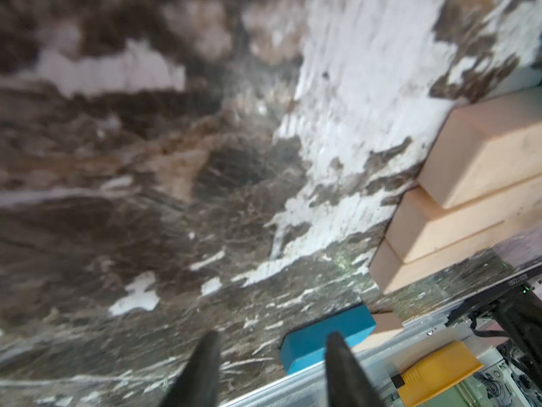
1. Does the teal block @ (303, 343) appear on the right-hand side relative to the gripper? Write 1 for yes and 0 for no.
1
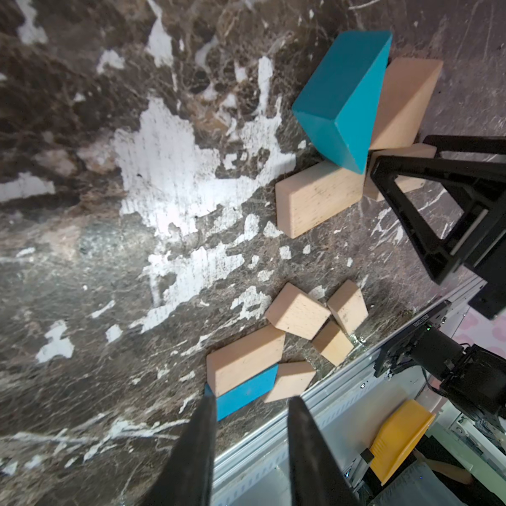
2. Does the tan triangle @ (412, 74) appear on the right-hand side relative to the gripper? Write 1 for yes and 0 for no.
1
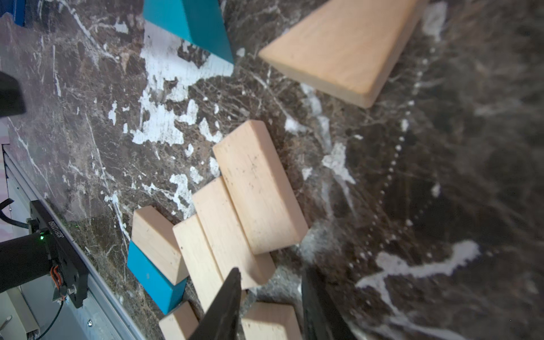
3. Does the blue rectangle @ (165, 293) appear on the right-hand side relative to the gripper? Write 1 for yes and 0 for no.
0
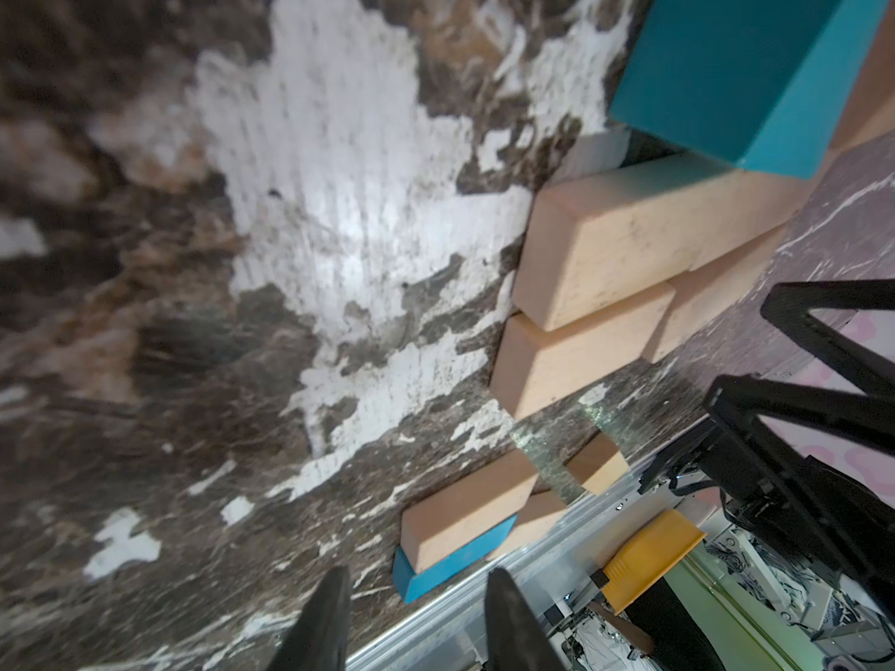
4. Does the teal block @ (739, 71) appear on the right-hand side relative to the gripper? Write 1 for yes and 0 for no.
1
